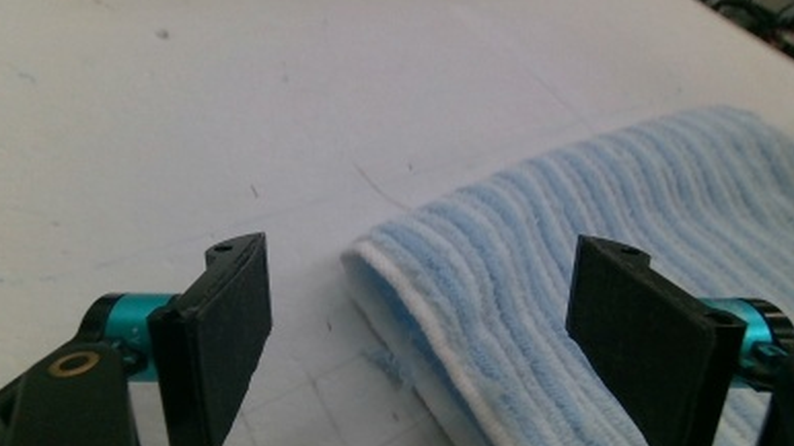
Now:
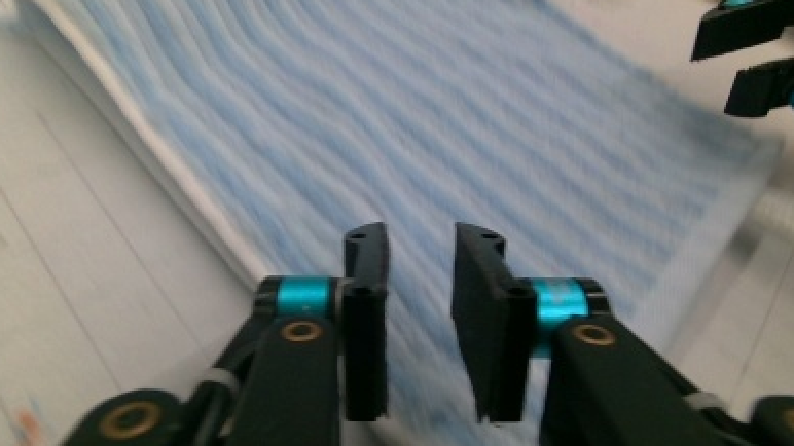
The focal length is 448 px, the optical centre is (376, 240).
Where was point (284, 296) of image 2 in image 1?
on the gripper
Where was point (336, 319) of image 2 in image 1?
on the gripper
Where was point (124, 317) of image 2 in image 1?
out of view
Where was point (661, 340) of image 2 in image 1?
out of view
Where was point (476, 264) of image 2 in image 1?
on the gripper
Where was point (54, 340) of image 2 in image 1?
out of view
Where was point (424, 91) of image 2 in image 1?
hidden
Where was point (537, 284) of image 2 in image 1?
on the gripper
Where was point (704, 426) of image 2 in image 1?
on the gripper
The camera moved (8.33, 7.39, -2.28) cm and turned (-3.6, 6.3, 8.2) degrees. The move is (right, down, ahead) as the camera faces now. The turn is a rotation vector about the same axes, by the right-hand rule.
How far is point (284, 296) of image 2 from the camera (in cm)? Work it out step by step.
Same point in image 1: it moves with the camera, so can't triangulate
Estimated depth ≈ 8.0 cm
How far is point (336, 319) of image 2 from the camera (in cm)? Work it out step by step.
Same point in image 1: it moves with the camera, so can't triangulate
Estimated depth ≈ 7.8 cm
